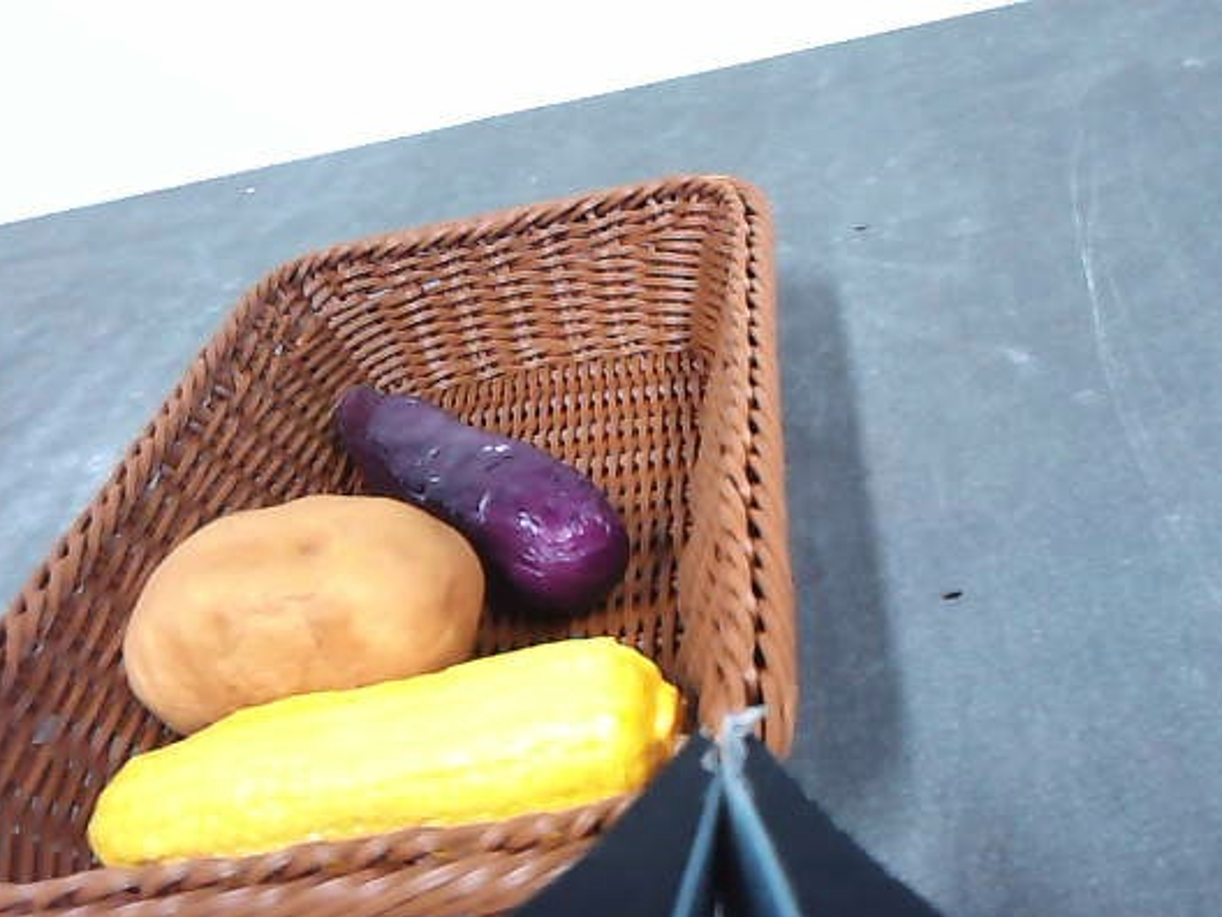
Q1. If the camera panned right, would the potato at x=325, y=591's distance from the centre of the view grow?
A1. Yes

Q2. From the camera's view, the space between the potato at x=325, y=591 and the purple eggplant at x=545, y=531 lies on which side of the potato at x=325, y=591, left or right?
A2. Right

